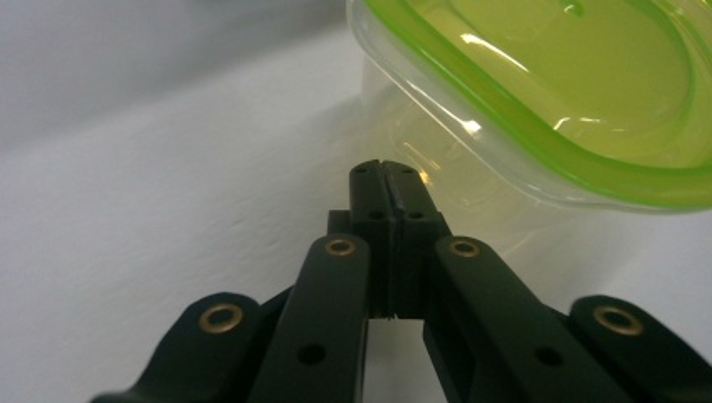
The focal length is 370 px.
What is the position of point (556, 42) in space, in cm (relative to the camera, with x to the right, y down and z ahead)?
(9.6, -7.6, 17.3)

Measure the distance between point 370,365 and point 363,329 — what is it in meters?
0.051

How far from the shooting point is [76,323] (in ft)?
0.307

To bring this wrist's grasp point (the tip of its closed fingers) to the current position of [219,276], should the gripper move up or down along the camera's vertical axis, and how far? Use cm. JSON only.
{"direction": "down", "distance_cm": 1.9}

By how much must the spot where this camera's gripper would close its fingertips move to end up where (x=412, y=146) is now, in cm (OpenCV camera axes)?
(0.9, -2.1, 1.4)

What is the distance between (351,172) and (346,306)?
0.060 meters

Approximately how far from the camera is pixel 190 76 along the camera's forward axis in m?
0.129

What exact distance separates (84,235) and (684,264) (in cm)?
20.1

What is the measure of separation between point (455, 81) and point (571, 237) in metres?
0.071

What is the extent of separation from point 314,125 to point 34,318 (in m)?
0.096

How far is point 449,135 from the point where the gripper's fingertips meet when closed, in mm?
41

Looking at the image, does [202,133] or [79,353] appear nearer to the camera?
[79,353]

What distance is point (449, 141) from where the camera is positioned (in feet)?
0.430

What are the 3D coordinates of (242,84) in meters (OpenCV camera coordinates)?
(-0.041, -0.042, 0.131)

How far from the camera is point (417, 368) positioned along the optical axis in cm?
10.3

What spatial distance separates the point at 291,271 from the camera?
0.108 meters

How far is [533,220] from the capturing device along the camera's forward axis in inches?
4.78

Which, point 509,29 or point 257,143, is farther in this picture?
point 509,29

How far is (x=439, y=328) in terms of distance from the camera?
76 mm

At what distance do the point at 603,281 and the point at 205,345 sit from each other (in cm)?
13.0

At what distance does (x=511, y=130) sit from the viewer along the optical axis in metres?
0.130

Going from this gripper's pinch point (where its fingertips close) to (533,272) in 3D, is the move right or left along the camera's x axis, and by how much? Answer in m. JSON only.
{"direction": "right", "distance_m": 0.047}

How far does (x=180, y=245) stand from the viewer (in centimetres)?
10.5

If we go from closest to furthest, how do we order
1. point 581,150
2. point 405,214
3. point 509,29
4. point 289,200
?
point 405,214 → point 289,200 → point 581,150 → point 509,29

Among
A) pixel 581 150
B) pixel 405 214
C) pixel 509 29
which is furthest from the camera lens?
pixel 509 29

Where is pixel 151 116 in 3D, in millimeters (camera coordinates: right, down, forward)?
(-68, -28, 121)

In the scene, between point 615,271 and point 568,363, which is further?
point 615,271
